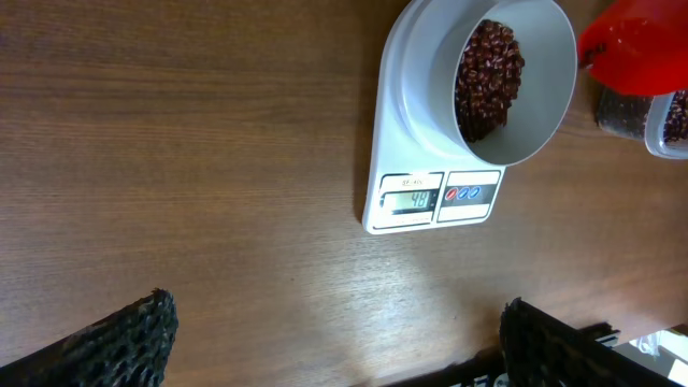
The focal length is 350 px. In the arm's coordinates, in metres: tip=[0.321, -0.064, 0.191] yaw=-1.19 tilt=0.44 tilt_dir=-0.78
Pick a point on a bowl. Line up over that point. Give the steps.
Bowl: pixel (535, 19)
Going straight down, the gripper lands at: (242, 168)
Error right in the picture ≈ 0.211 m
Error up in the picture ≈ 0.113 m
Picture right, in the arm's axes = (cos(yaw), sin(yaw)) = (cos(-1.19), sin(-1.19)) = (0.372, -0.928)
Picture up, in the arm's axes = (-sin(yaw), cos(yaw)) = (0.928, 0.372)
Move = error right × picture right + error up × picture up = 0.211 × (0.372, -0.928) + 0.113 × (0.928, 0.372) = (0.183, -0.154) m
Target = tip + move = (0.321, -0.064) + (0.183, -0.154) = (0.504, -0.218) m
Length of the move = √(0.183² + (-0.154)²) = 0.239 m
Already lined up (within 0.02 m)? 0.239 ≥ 0.02, so no
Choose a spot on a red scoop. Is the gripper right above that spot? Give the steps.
Red scoop: pixel (634, 42)
Going straight down, the gripper lands at: (242, 168)
Error right in the picture ≈ 0.191 m
Error up in the picture ≈ 0.086 m
Picture right, in the arm's axes = (cos(yaw), sin(yaw)) = (cos(-1.19), sin(-1.19)) = (0.372, -0.928)
Picture up, in the arm's axes = (-sin(yaw), cos(yaw)) = (0.928, 0.372)
Move = error right × picture right + error up × picture up = 0.191 × (0.372, -0.928) + 0.086 × (0.928, 0.372) = (0.151, -0.145) m
Target = tip + move = (0.321, -0.064) + (0.151, -0.145) = (0.472, -0.209) m
Length of the move = √(0.151² + (-0.145)²) = 0.209 m
Lined up (within 0.02 m)? 0.209 ≥ 0.02, so no
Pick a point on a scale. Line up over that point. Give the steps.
Scale: pixel (433, 186)
Going straight down, the gripper lands at: (242, 168)
Error right in the picture ≈ 0.172 m
Error up in the picture ≈ -0.027 m
Picture right, in the arm's axes = (cos(yaw), sin(yaw)) = (cos(-1.19), sin(-1.19)) = (0.372, -0.928)
Picture up, in the arm's axes = (-sin(yaw), cos(yaw)) = (0.928, 0.372)
Move = error right × picture right + error up × picture up = 0.172 × (0.372, -0.928) + (-0.027) × (0.928, 0.372) = (0.039, -0.170) m
Target = tip + move = (0.321, -0.064) + (0.039, -0.170) = (0.360, -0.234) m
Length of the move = √(0.039² + (-0.170)²) = 0.174 m
Already lined up (within 0.02 m)? 0.174 ≥ 0.02, so no
